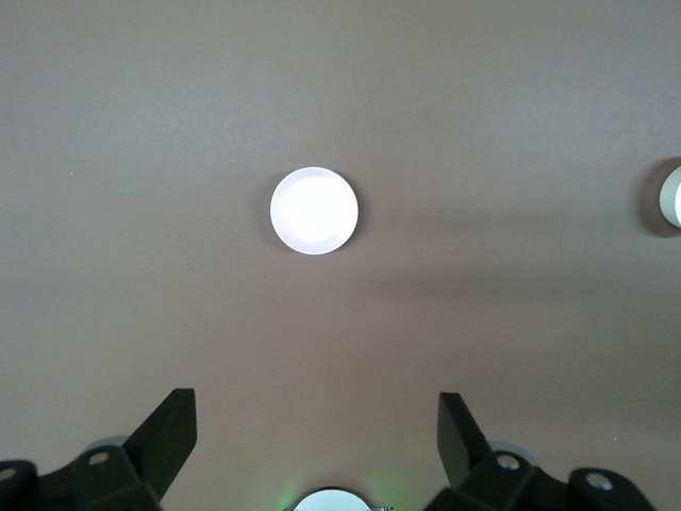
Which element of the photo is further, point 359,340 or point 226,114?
point 359,340

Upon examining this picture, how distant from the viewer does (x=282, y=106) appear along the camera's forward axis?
0.577 m

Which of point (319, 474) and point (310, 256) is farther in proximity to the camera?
point (319, 474)

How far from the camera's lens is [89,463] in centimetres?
10.2

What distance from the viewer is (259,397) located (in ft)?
2.178

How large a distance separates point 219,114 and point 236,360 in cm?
37.1

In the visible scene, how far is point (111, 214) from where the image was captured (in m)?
0.604

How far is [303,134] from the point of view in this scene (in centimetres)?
58.5

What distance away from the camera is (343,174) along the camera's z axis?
59.7 cm

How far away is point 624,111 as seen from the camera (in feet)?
1.901

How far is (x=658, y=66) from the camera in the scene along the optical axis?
568 millimetres

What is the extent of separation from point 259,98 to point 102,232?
30.5cm

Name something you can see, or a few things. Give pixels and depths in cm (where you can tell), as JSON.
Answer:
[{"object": "pink bowl", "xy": [315, 211], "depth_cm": 59.6}, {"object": "white bowl", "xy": [670, 199]}]

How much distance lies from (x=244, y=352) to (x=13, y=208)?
0.400 metres

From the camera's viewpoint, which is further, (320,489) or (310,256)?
(320,489)

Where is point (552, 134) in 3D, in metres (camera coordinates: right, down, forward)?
(0.299, -0.179, 0.585)

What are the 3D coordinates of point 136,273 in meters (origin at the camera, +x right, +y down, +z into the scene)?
(-0.314, 0.020, 0.622)

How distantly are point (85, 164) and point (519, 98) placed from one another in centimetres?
62.6
